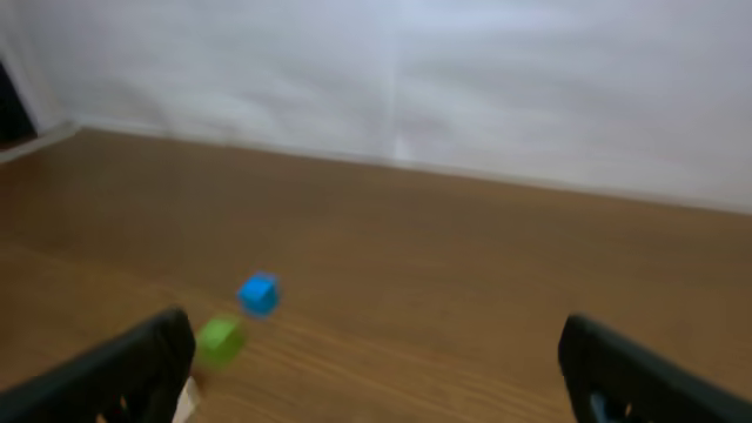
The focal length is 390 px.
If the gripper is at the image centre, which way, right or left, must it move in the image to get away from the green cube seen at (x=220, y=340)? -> right
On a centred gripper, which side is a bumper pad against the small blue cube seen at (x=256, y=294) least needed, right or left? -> right
